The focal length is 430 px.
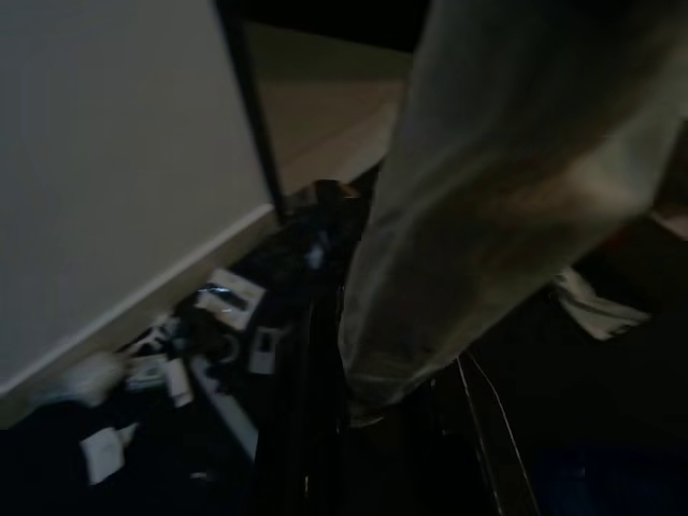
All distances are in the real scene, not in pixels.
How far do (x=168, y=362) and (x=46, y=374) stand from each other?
171 mm

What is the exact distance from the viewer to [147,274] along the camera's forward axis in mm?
670

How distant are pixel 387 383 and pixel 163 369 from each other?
693 millimetres

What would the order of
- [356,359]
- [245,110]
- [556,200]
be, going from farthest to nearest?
1. [245,110]
2. [356,359]
3. [556,200]

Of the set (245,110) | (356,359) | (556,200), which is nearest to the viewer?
(556,200)

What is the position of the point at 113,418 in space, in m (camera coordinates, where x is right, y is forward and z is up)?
(-0.359, 0.651, -0.245)

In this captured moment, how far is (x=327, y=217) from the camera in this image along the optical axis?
0.717 metres

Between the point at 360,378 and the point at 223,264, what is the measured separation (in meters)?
0.732

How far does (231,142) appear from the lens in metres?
0.635

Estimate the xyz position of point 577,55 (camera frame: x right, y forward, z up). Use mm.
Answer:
(20, 37, 18)

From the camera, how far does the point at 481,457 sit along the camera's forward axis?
0.208ft

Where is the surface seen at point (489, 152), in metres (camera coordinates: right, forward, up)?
(0.014, 0.043, 0.011)

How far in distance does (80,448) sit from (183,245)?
33.6 cm

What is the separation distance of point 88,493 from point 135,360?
0.625 feet

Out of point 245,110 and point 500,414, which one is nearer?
point 500,414

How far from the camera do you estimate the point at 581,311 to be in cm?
68.0

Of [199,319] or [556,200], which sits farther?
[199,319]

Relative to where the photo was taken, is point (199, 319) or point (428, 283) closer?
point (428, 283)

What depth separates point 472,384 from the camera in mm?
73

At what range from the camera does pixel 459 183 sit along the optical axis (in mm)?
46

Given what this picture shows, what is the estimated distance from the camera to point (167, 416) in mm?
651

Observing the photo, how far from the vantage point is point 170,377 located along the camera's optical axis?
66.5cm
